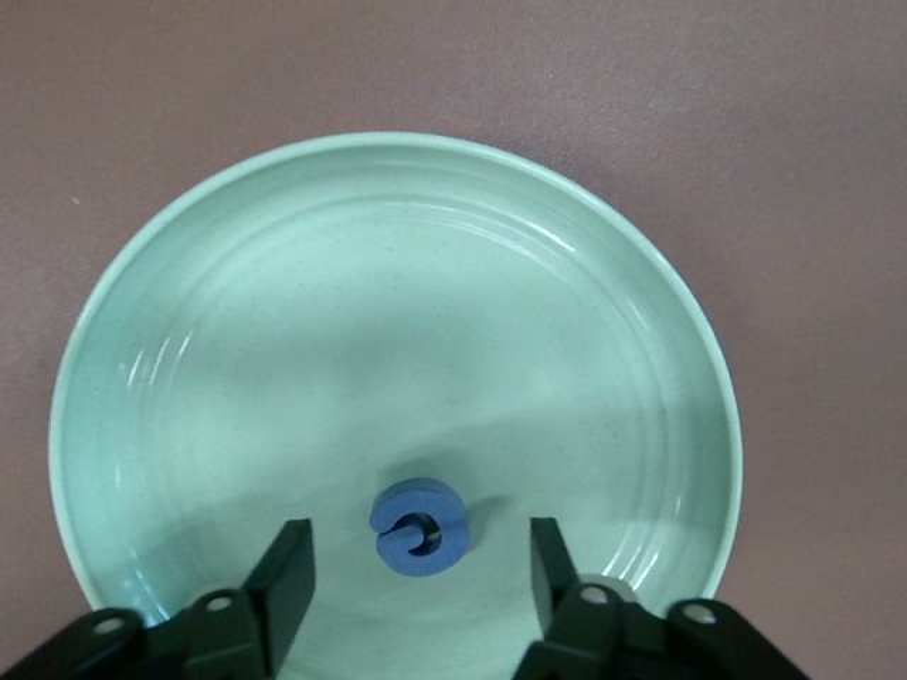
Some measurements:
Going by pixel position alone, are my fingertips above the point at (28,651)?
Yes
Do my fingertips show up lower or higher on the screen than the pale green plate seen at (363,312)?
Lower
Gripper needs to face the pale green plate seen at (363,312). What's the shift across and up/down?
Left by 1.8 centimeters and up by 6.8 centimeters
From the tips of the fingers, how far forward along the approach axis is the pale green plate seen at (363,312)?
About 1.4 centimeters
